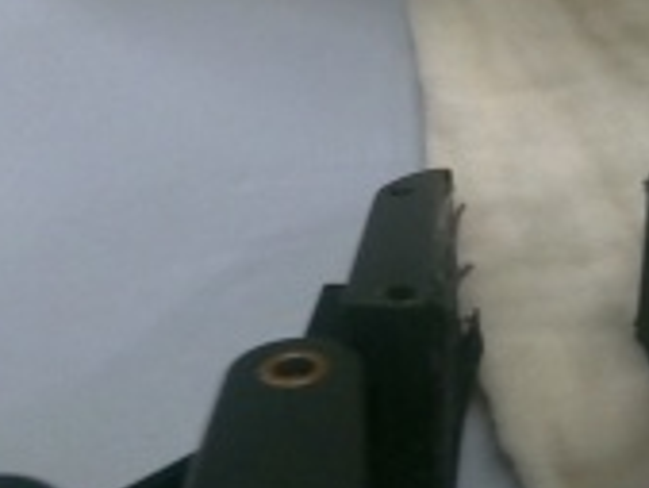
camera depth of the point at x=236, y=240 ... 12 cm
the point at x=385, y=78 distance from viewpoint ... 13 cm
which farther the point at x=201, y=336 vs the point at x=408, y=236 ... the point at x=201, y=336
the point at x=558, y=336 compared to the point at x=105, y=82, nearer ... the point at x=558, y=336
